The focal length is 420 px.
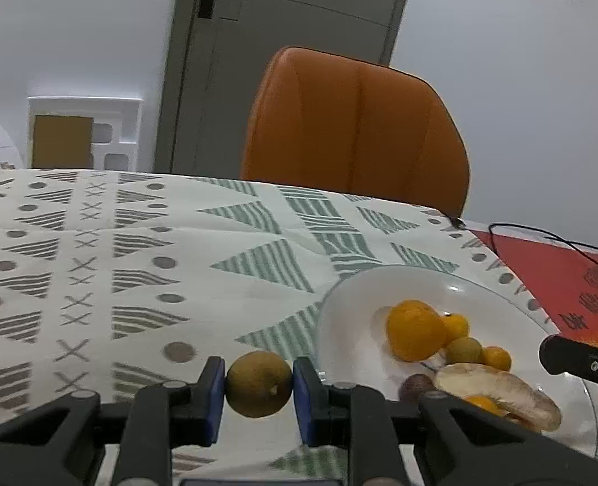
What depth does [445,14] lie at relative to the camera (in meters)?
1.292

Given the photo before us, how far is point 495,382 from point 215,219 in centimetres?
27.0

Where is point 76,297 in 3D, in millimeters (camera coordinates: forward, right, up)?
(245, -145, -35)

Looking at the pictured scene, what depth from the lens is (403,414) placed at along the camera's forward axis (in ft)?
0.306

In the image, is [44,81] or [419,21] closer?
[44,81]

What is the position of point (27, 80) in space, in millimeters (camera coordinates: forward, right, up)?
(1277, -1022, 651)

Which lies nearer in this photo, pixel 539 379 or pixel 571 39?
pixel 539 379

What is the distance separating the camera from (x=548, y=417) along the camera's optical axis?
0.204 metres

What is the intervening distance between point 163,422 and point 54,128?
5.367ft

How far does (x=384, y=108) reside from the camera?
2.546ft

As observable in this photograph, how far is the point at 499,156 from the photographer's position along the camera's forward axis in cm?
109.8

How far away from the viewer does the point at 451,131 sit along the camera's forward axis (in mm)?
794

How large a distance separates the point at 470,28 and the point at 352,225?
1.137 m

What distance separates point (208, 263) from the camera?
318 millimetres

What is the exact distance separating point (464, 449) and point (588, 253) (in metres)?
0.756

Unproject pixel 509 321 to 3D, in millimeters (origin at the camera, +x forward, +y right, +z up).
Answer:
(301, 170, -60)

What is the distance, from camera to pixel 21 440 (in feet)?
0.217

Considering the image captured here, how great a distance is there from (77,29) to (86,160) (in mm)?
524

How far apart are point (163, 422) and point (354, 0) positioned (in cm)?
175.3

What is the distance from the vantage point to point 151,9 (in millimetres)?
1305

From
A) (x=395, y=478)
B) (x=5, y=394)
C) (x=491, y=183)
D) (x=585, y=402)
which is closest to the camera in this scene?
(x=395, y=478)

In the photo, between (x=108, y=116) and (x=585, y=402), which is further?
(x=108, y=116)

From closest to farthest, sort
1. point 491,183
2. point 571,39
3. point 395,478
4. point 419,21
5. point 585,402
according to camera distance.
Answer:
point 395,478 → point 585,402 → point 571,39 → point 491,183 → point 419,21
